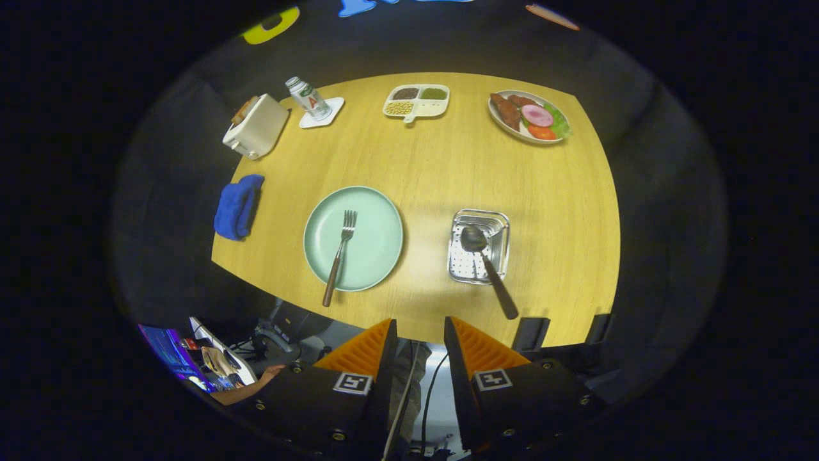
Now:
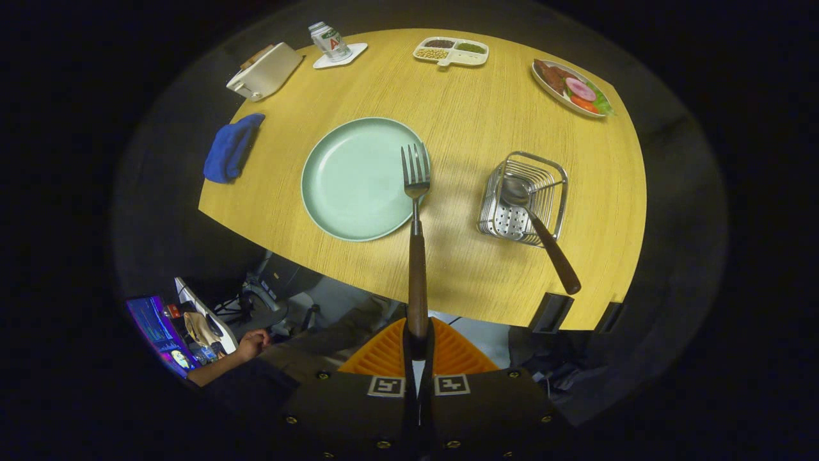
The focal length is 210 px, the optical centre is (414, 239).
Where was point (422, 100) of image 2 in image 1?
[393, 162]
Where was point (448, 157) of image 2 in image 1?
[419, 213]
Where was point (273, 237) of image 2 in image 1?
[283, 288]
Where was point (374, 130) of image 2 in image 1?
[356, 197]
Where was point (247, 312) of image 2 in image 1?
[261, 353]
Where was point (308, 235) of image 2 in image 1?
[313, 286]
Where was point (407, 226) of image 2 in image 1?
[391, 277]
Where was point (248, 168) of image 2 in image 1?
[256, 228]
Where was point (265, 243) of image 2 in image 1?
[276, 292]
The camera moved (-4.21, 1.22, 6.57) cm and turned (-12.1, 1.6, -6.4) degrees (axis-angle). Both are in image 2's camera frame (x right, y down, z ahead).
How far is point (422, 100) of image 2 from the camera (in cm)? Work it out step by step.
Match in image 1: (393, 162)
Lens distortion: too large to triangulate
Depth ~ 28.6 cm
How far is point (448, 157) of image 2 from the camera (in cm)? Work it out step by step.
Match in image 1: (419, 213)
Lens distortion: too large to triangulate
Depth ~ 28.4 cm
